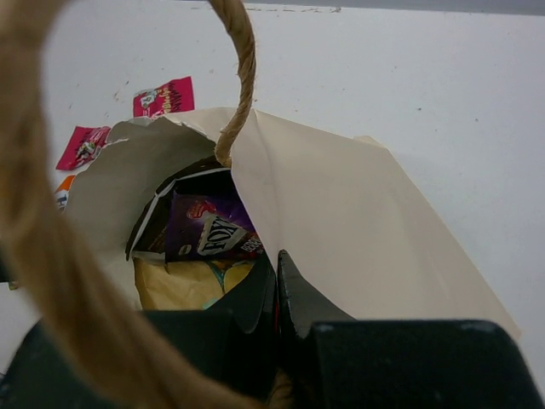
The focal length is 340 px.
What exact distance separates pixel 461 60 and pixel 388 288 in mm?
359

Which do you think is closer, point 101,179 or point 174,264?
point 101,179

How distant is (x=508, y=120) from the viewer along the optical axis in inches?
17.37

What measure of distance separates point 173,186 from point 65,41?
68.0 cm

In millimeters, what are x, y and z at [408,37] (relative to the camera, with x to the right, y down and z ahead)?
(201, -267, 516)

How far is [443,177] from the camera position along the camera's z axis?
43.4 cm

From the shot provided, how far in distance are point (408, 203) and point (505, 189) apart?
0.395 feet

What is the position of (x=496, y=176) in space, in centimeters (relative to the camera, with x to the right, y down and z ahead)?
(27.6, -4.2, 42.1)

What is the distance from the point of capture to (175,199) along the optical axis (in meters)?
0.22

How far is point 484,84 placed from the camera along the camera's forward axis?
465 mm

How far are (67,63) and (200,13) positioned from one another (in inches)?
11.19

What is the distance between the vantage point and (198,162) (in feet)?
0.70

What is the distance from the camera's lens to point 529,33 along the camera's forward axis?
0.48m

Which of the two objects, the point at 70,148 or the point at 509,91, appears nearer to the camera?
the point at 509,91

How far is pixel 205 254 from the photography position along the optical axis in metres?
0.27

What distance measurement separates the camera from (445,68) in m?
0.48

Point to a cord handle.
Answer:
(243, 77)

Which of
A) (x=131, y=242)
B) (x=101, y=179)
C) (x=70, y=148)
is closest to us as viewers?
(x=101, y=179)
